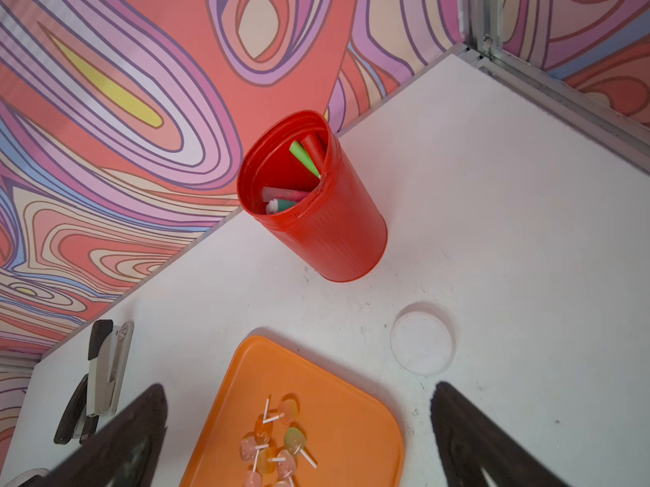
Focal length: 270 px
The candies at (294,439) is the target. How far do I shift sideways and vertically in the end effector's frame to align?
The gripper should go 0.8 cm to the left and 21.0 cm down.
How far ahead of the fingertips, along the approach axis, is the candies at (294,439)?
About 10.6 cm along the axis.
